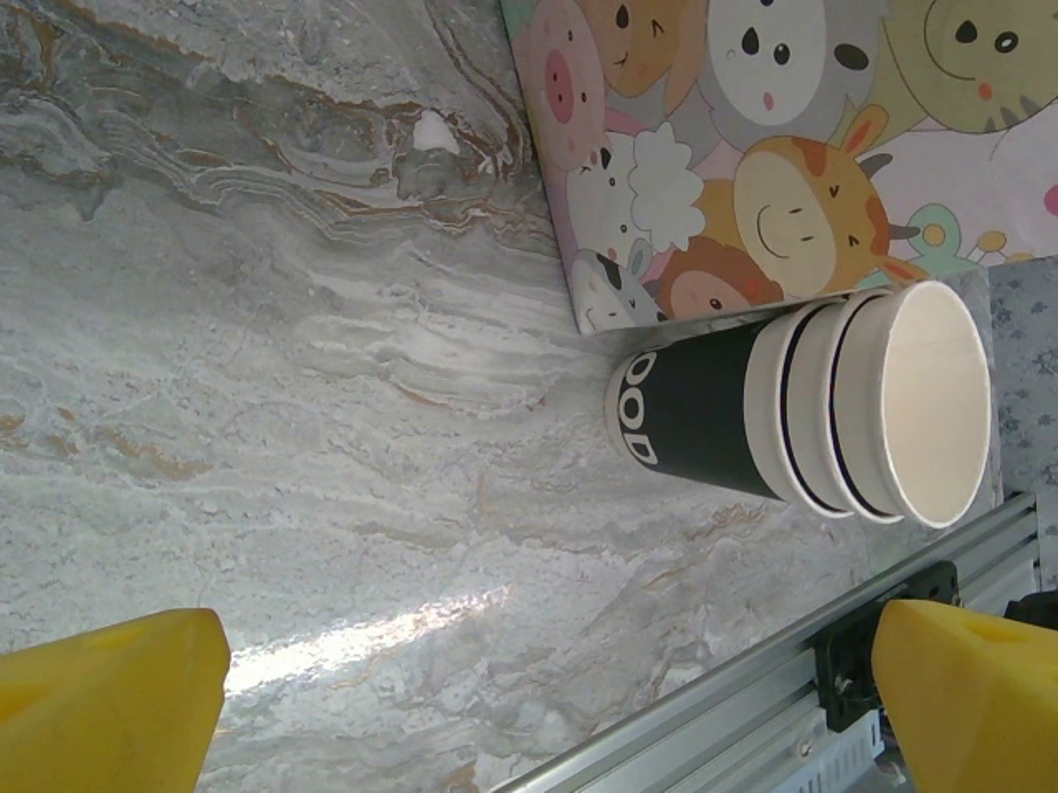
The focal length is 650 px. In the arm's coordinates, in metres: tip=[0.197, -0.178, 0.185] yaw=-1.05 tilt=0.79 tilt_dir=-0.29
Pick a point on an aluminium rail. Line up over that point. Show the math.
Aluminium rail: pixel (726, 727)
Going straight down, the gripper lands at: (262, 518)
Offset right in the image ≈ 0.263 m
Offset up in the image ≈ -0.143 m
Image right, in the arm's axes = (cos(yaw), sin(yaw)) = (cos(-1.05), sin(-1.05)) = (0.498, -0.867)
Image up, in the arm's axes = (-sin(yaw), cos(yaw)) = (0.867, 0.498)
Move = offset right * image right + offset up * image up = 0.263 * (0.498, -0.867) + (-0.143) * (0.867, 0.498) = (0.007, -0.299) m
Goal = tip + move = (0.197, -0.178) + (0.007, -0.299) = (0.204, -0.477) m
Length of the move = sqrt(0.007^2 + (-0.299)^2) = 0.299 m
Lined up before moving (within 0.02 m)? 0.299 >= 0.02, so no
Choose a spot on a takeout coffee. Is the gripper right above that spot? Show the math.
Takeout coffee: pixel (810, 415)
Going straight down, the gripper lands at: (262, 518)
Offset right in the image ≈ 0.150 m
Offset up in the image ≈ 0.037 m
Image right, in the arm's axes = (cos(yaw), sin(yaw)) = (cos(-1.05), sin(-1.05)) = (0.498, -0.867)
Image up, in the arm's axes = (-sin(yaw), cos(yaw)) = (0.867, 0.498)
Move = offset right * image right + offset up * image up = 0.150 * (0.498, -0.867) + 0.037 * (0.867, 0.498) = (0.107, -0.112) m
Goal = tip + move = (0.197, -0.178) + (0.107, -0.112) = (0.304, -0.290) m
Length of the move = sqrt(0.107^2 + (-0.112)^2) = 0.155 m
Lined up (within 0.02 m)? 0.155 >= 0.02, so no
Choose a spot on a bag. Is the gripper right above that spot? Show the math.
Bag: pixel (744, 132)
Going straight down, the gripper lands at: (262, 518)
Offset right in the image ≈ 0.111 m
Offset up in the image ≈ 0.124 m
Image right, in the arm's axes = (cos(yaw), sin(yaw)) = (cos(-1.05), sin(-1.05)) = (0.498, -0.867)
Image up, in the arm's axes = (-sin(yaw), cos(yaw)) = (0.867, 0.498)
Move = offset right * image right + offset up * image up = 0.111 * (0.498, -0.867) + 0.124 * (0.867, 0.498) = (0.163, -0.034) m
Goal = tip + move = (0.197, -0.178) + (0.163, -0.034) = (0.360, -0.212) m
Length of the move = sqrt(0.163^2 + (-0.034)^2) = 0.167 m
Lined up (within 0.02 m)? 0.167 >= 0.02, so no
